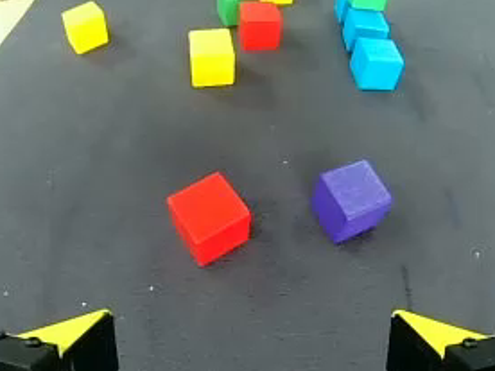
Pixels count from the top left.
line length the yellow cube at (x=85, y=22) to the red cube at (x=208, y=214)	20.9 centimeters
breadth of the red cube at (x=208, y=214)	3.3 centimeters
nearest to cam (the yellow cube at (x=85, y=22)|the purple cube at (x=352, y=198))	the purple cube
